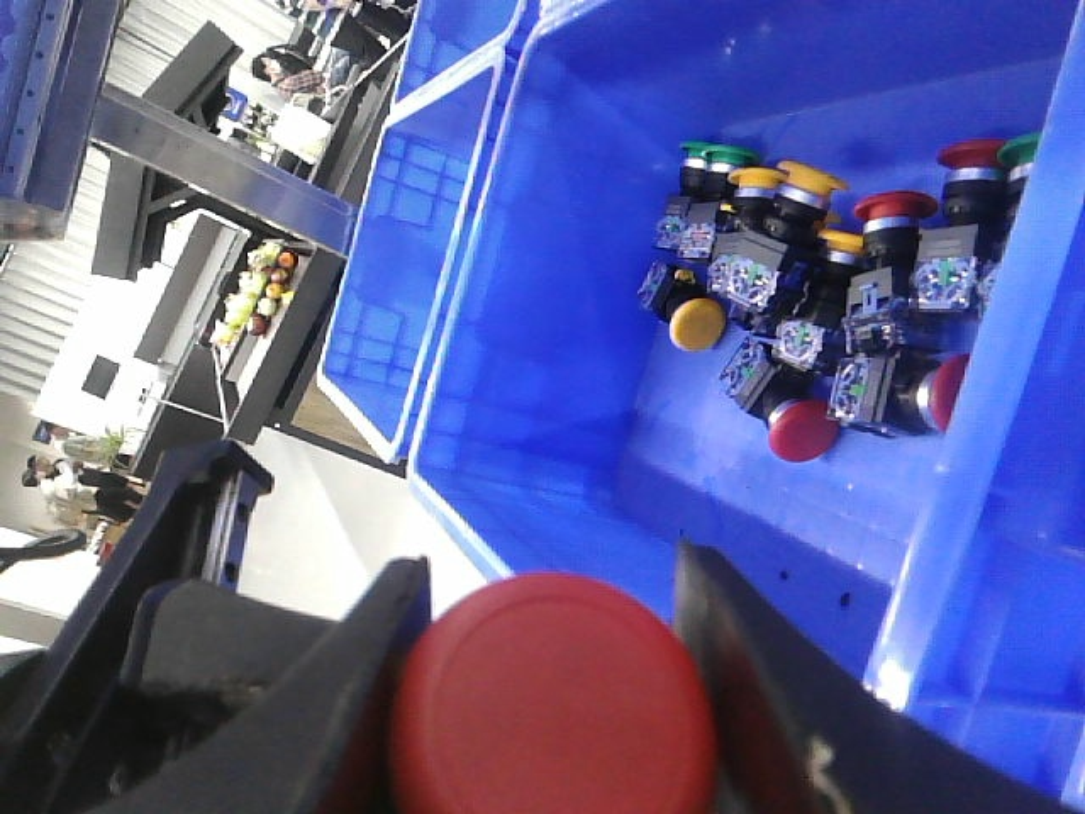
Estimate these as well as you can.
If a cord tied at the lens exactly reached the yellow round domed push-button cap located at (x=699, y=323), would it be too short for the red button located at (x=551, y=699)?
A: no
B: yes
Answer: A: no
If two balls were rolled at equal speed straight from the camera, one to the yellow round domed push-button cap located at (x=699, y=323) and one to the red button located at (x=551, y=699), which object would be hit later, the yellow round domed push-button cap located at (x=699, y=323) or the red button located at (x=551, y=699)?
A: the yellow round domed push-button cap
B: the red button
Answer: A: the yellow round domed push-button cap
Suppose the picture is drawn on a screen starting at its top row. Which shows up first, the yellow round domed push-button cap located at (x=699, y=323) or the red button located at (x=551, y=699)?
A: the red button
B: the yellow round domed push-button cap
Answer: B: the yellow round domed push-button cap
